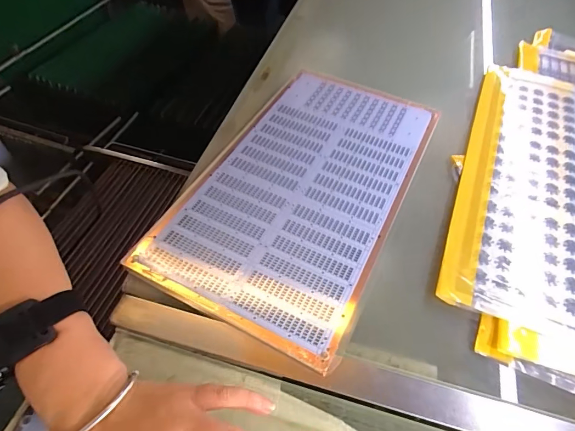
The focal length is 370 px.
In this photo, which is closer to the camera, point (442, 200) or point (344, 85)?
point (442, 200)

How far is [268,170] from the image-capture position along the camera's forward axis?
444 millimetres

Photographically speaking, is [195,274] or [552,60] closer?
[195,274]

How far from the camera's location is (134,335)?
1.096 ft

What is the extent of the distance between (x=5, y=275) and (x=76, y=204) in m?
0.612

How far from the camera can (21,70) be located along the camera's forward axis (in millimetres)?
1024

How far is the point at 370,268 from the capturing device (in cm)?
37.3

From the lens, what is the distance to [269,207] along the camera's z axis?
41.0 centimetres

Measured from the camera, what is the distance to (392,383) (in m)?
0.307

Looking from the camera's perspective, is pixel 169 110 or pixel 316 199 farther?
pixel 169 110

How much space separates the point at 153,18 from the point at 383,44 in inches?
29.29

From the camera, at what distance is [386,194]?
425 millimetres

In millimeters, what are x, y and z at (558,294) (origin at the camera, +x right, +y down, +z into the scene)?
(252, 73, 342)

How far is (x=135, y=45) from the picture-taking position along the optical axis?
45.15 inches

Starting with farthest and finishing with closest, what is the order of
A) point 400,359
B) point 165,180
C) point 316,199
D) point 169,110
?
1. point 169,110
2. point 165,180
3. point 316,199
4. point 400,359

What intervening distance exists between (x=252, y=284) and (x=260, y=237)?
0.053m

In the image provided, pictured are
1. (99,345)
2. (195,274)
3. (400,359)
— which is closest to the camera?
(99,345)

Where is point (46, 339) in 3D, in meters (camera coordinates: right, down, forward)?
(-0.171, 0.089, 0.269)

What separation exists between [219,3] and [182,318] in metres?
1.288

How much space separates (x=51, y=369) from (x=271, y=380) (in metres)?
0.162

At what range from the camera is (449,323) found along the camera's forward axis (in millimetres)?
340

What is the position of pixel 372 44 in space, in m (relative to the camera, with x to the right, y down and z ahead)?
(0.267, -0.537, 1.168)

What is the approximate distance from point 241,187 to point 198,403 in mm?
233
